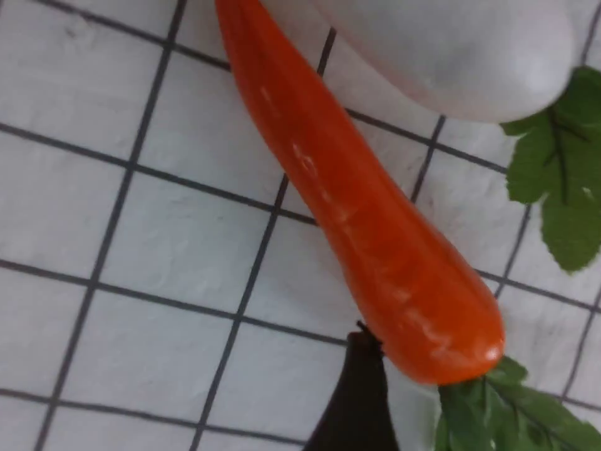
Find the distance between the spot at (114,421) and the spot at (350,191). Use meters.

0.116 m.

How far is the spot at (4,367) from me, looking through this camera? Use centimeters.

18.4 cm.

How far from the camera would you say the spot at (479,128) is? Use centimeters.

21.9 cm.

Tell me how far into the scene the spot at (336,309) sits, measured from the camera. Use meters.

0.214 m.

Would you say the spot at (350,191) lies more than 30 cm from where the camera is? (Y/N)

N.

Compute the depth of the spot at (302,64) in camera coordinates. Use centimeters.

16.5 cm.

